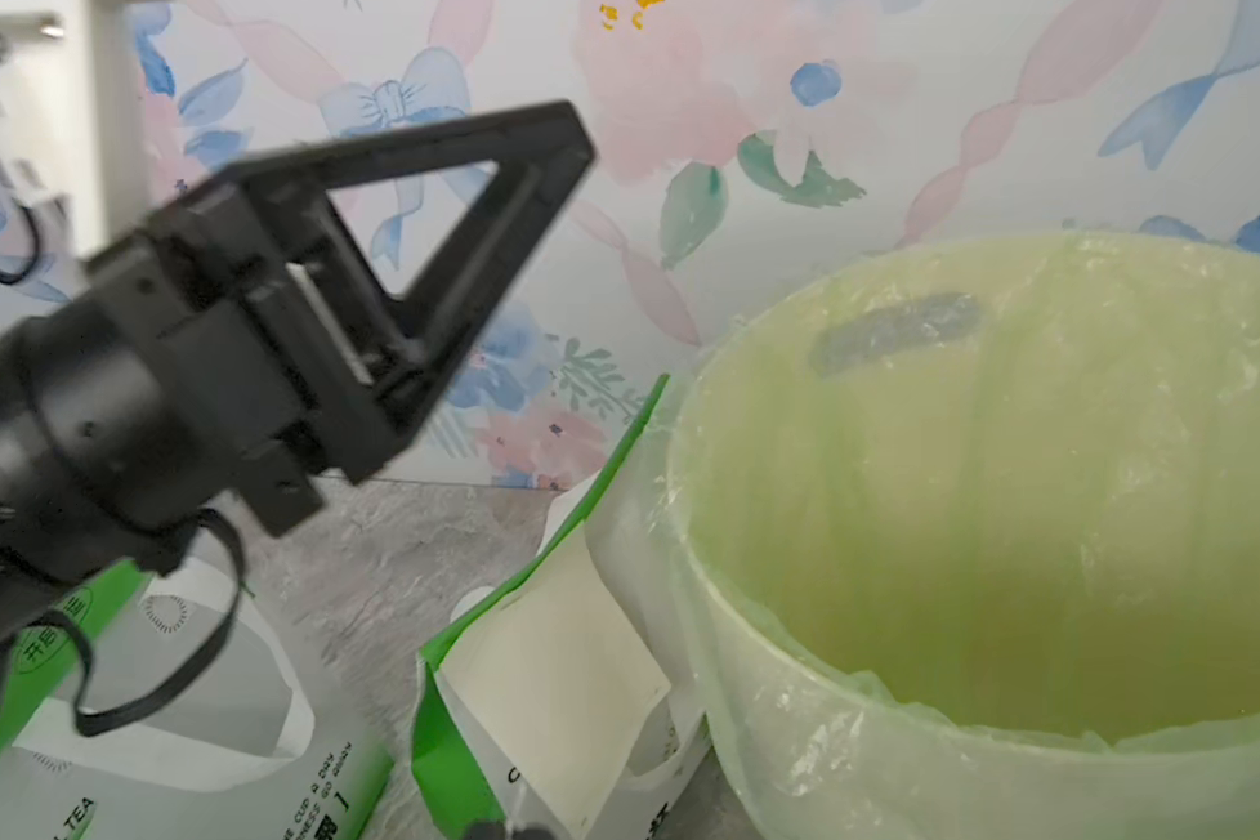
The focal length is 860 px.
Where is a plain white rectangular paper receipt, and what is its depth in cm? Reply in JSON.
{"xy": [550, 668], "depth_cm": 40.7}
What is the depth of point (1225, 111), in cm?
48.3
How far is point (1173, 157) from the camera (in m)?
0.51
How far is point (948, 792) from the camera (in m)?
0.23
